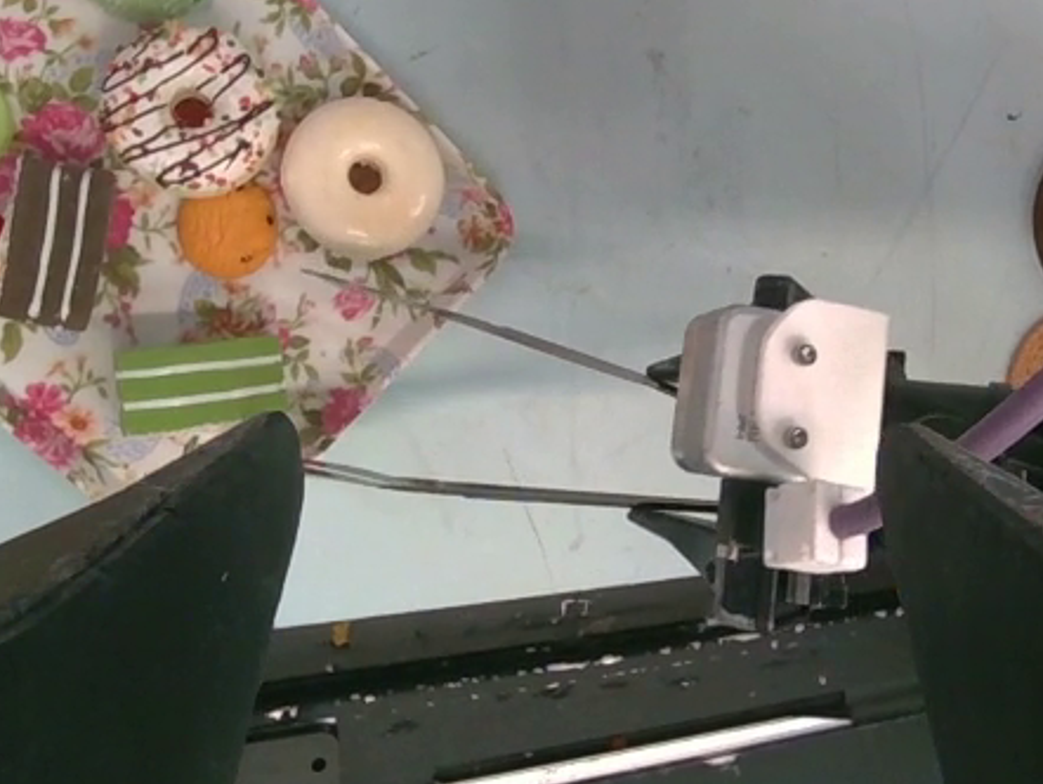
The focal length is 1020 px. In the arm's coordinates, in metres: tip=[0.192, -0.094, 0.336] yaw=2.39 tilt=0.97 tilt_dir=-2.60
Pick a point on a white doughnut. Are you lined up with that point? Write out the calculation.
White doughnut: pixel (364, 164)
Where the gripper would land if lowered straight down: (319, 382)
Gap right in the picture: about 0.017 m
Gap up in the picture: about 0.096 m
Picture right, in the arm's axes = (cos(yaw), sin(yaw)) = (cos(2.39), sin(2.39)) = (-0.731, 0.683)
Picture up, in the arm's axes = (-sin(yaw), cos(yaw)) = (-0.683, -0.731)
Move = gap right * picture right + gap up * picture up = 0.017 * (-0.731, 0.683) + 0.096 * (-0.683, -0.731) = (-0.078, -0.059) m
Target = tip + move = (0.192, -0.094) + (-0.078, -0.059) = (0.114, -0.153) m
Distance to move = sqrt((-0.078)^2 + (-0.059)^2) = 0.098 m
Lined up (within 0.02 m)? 0.098 >= 0.02, so no
